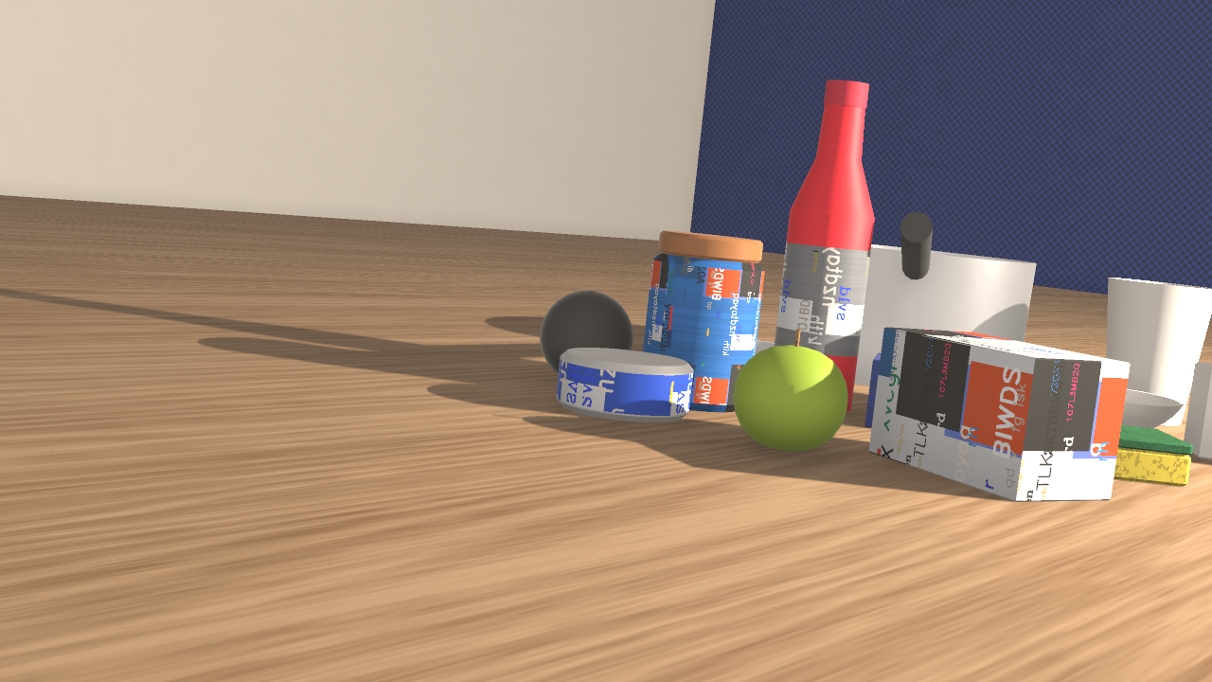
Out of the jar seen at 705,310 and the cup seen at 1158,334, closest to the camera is the jar.
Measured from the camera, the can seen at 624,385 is 822 mm away.
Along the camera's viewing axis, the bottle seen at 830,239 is 943 mm out.
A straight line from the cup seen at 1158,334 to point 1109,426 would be 381 mm long.
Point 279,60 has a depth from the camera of 3562 mm.
